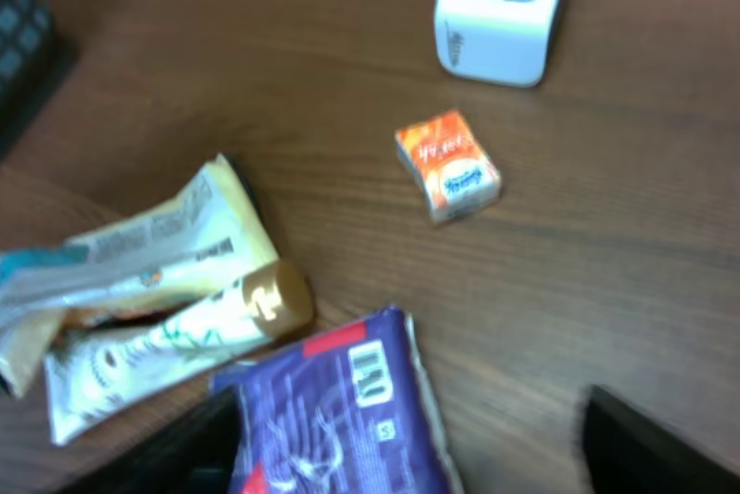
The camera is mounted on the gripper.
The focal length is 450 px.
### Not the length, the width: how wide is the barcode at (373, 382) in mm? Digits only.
19

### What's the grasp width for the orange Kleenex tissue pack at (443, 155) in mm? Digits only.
50

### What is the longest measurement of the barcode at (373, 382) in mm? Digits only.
33

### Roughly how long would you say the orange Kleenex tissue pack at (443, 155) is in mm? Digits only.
77

